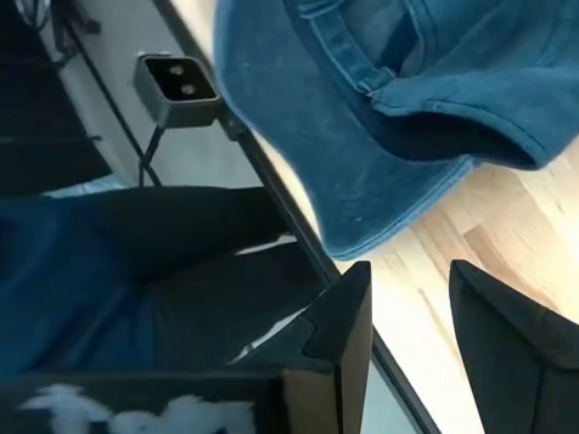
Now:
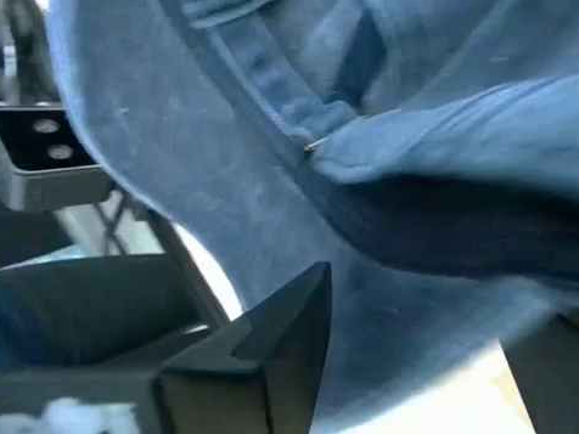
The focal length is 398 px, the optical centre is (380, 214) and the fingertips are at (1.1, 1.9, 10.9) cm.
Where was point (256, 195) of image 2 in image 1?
[325, 122]
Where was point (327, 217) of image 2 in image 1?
[374, 136]
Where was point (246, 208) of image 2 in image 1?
[318, 131]
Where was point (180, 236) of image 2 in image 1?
[265, 151]
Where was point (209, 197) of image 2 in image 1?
[292, 123]
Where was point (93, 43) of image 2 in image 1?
[237, 23]
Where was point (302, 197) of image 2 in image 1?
[358, 124]
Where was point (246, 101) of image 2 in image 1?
[328, 64]
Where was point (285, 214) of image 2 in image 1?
[345, 135]
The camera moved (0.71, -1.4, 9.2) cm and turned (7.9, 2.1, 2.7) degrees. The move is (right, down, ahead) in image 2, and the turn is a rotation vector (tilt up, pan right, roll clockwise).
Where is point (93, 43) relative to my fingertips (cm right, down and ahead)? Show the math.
Same point in image 1: (237, 23)
Lens distortion: small
Without the rotation = (237, 23) rotated by (-7.9, -2.1, -2.7) degrees = (221, 91)
Parallax in x = 221 − 93 = 128 px
Pixels from centre = 221 − 380 = -159 px
Depth = (focal length × move right − pixels from centre × move ahead) ÷ parallax = (398 × 0.71 − (-159) × 9.2) ÷ 128 = (282.58 − (-1462.8)) ÷ 128 = 1745.38 ÷ 128 = 13.6 cm
Right of the camera ≈ -10.0 cm
Down from the camera ≈ -6.0 cm
Offset = (right, down, depth) − fingertips = (-10.0, -6.0, 13.6) − (1.1, 1.9, 10.9) = (-11.1, -7.9, 2.7) cm
Between the fingers? no
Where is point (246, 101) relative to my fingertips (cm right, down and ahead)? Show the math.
Same point in image 1: (328, 64)
Lens distortion: small
Without the rotation = (328, 64) rotated by (-7.9, -2.1, -2.7) degrees = (310, 126)
Parallax in x = 310 − 246 = 64 px
Pixels from centre = 310 − 380 = -70 px
Depth = (focal length × move right − pixels from centre × move ahead) ÷ parallax = (398 × 0.71 − (-70) × 9.2) ÷ 64 = (282.58 − (-644)) ÷ 64 = 926.58 ÷ 64 = 14.5 cm
Right of the camera = (x − centre x) × depth ÷ focal length = (246 − 380) × 14.5 ÷ 398 = -4.9 cm
Down from the camera = (y − centre y) × depth ÷ focal length = (101 − 214) × 14.5 ÷ 398 = -4.1 cm
Offset = (right, down, depth) − fingertips = (-4.9, -4.1, 14.5) − (1.1, 1.9, 10.9) = (-6.0, -6.0, 3.6) cm
Between the fingers? no
